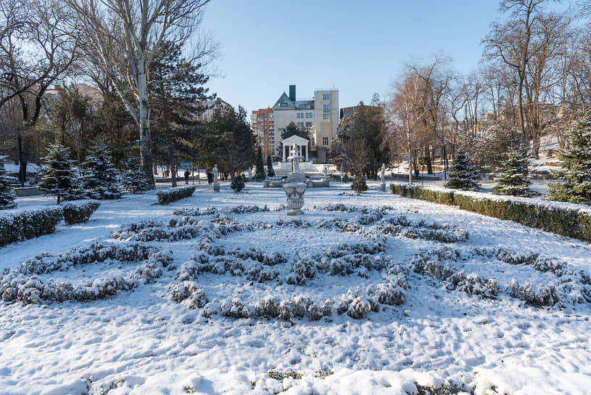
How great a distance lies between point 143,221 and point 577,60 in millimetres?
25344

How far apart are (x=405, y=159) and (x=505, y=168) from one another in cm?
3949

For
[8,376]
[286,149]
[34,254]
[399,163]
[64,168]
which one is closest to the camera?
[8,376]

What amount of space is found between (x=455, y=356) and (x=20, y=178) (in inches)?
1205

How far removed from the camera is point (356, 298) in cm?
429

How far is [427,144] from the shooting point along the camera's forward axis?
2822 cm

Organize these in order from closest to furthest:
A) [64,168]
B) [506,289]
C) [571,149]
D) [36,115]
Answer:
1. [506,289]
2. [571,149]
3. [64,168]
4. [36,115]

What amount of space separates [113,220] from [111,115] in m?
14.9

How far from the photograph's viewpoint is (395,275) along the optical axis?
5199mm

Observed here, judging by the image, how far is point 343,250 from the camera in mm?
6496

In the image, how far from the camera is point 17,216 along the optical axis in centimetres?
778

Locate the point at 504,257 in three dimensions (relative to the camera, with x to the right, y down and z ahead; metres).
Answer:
(4.30, 1.23, 6.25)

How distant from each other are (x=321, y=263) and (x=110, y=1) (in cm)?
1894

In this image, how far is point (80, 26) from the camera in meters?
17.3

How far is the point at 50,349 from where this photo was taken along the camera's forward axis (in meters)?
3.35

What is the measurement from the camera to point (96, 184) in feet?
54.9

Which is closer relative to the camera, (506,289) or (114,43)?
(506,289)

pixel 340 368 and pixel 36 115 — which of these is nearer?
pixel 340 368

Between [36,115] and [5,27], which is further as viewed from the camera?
[36,115]

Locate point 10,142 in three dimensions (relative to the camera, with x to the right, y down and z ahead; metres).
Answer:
(-22.06, -4.24, 23.48)

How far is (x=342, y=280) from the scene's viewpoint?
5.44m

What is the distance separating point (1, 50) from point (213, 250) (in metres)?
24.7

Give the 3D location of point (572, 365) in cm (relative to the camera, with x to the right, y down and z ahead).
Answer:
(282, 171, 309)
